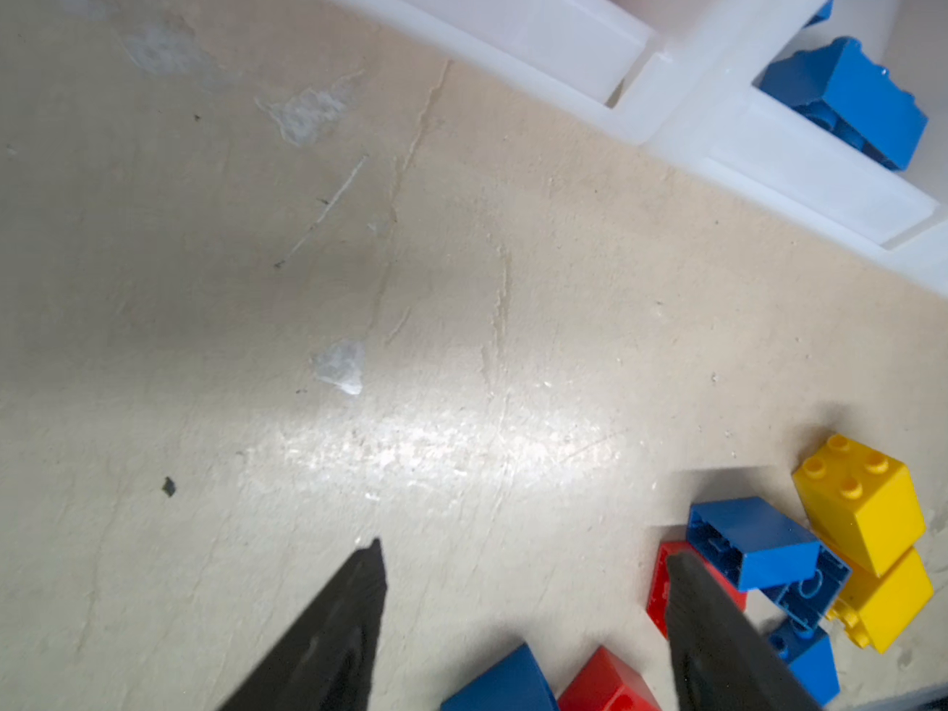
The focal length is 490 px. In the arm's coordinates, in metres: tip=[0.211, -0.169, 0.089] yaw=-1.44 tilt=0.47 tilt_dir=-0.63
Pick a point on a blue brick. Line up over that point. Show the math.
Blue brick: pixel (751, 540)
Going straight down, the gripper lands at: (441, 431)
Error right in the picture ≈ 0.116 m
Error up in the picture ≈ -0.048 m
Picture right, in the arm's axes = (cos(yaw), sin(yaw)) = (cos(-1.44), sin(-1.44)) = (0.130, -0.991)
Picture up, in the arm's axes = (-sin(yaw), cos(yaw)) = (0.991, 0.130)
Move = error right × picture right + error up × picture up = 0.116 × (0.130, -0.991) + (-0.048) × (0.991, 0.130) = (-0.032, -0.121) m
Target = tip + move = (0.211, -0.169) + (-0.032, -0.121) = (0.179, -0.290) m
Length of the move = √((-0.032)² + (-0.121)²) = 0.125 m
Lined up already (within 0.02 m)? 0.125 ≥ 0.02, so no
